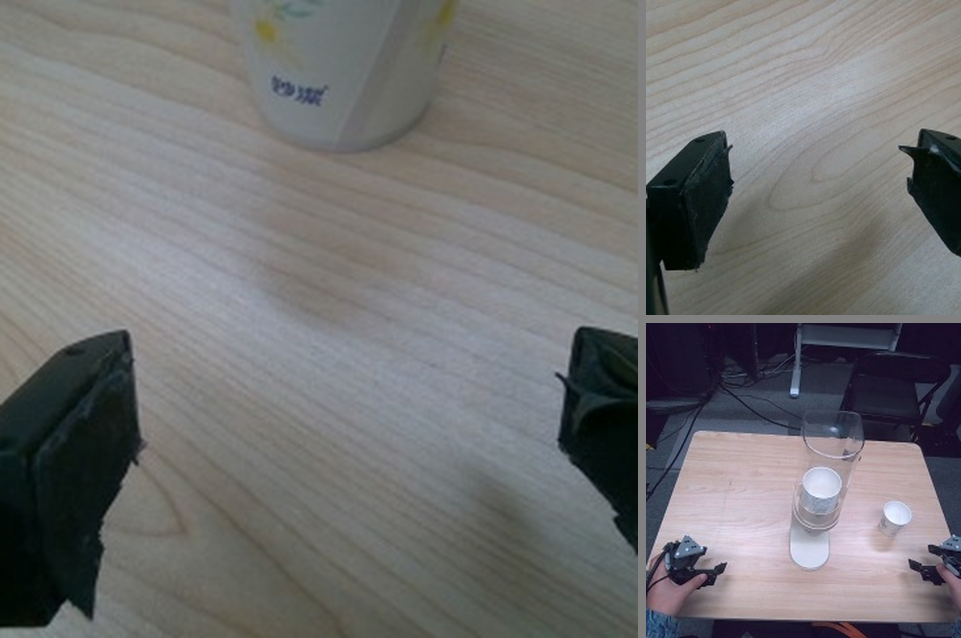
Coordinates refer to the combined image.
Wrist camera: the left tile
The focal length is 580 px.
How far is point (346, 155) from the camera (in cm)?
16.5
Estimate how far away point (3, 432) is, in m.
0.064
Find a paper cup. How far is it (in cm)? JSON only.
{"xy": [341, 67], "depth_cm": 13.9}
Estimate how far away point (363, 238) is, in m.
0.150
